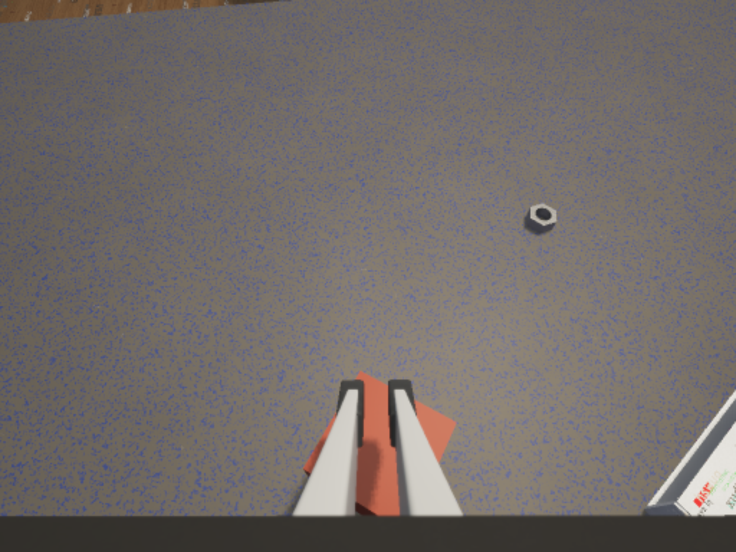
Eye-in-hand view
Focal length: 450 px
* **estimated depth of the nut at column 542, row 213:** 29 centimeters
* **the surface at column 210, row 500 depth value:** 21 centimeters
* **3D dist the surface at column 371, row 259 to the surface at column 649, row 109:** 26 centimeters
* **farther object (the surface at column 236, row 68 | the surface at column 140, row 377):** the surface at column 236, row 68
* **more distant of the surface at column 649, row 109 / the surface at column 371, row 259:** the surface at column 649, row 109
